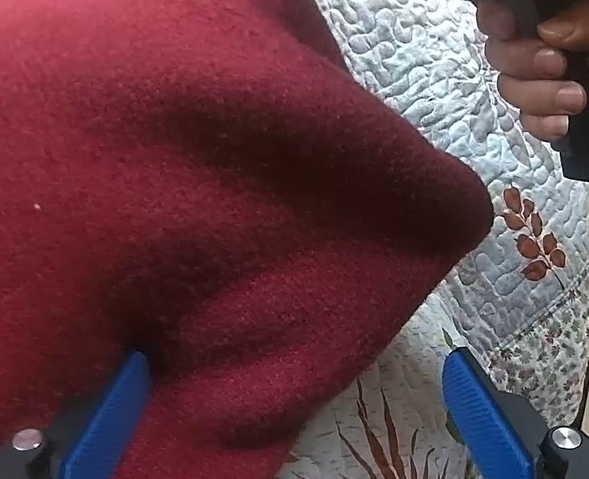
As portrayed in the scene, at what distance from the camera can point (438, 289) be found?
34.5 cm

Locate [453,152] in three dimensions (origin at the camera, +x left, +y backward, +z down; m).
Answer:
(-0.144, -0.357, -0.079)

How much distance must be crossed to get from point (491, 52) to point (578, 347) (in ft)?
1.091

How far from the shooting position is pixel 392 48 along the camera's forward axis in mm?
347

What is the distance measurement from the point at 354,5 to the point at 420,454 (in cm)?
35.2

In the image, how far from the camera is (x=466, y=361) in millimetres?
107

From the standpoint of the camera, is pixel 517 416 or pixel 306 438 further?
pixel 306 438

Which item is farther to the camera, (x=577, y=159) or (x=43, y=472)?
(x=577, y=159)

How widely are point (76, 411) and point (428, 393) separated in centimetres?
19.9

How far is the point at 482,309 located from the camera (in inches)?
14.16

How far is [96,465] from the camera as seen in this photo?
0.078 m

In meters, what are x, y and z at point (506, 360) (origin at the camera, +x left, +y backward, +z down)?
(-0.204, -0.357, 0.117)

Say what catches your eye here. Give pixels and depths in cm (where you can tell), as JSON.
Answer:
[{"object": "quilted floral bedspread", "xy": [444, 69], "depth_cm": 36.4}, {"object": "dark red knit garment", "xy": [77, 154]}]

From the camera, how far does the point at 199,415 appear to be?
12.6 cm

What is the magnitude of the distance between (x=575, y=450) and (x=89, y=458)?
4.11 inches

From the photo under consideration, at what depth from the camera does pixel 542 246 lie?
1.183ft

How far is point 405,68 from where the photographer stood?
1.152 ft

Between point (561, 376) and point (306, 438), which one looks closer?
point (306, 438)
